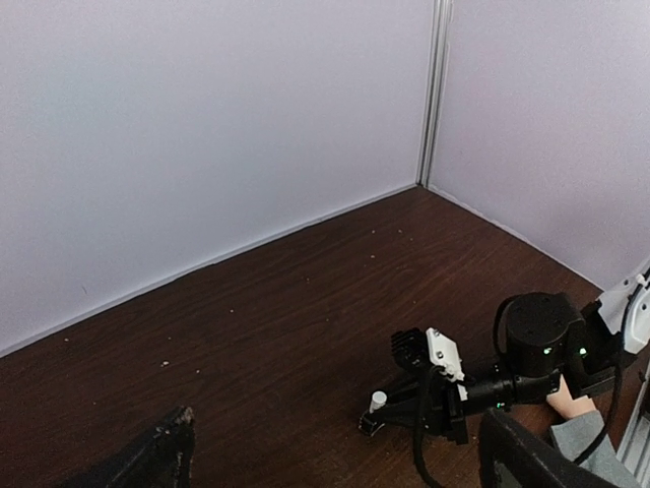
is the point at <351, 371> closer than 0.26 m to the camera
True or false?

false

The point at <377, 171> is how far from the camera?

0.838 m

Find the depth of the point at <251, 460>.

0.339 m

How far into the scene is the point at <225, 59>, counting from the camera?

0.483 m

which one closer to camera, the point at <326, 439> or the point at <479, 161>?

the point at <326, 439>

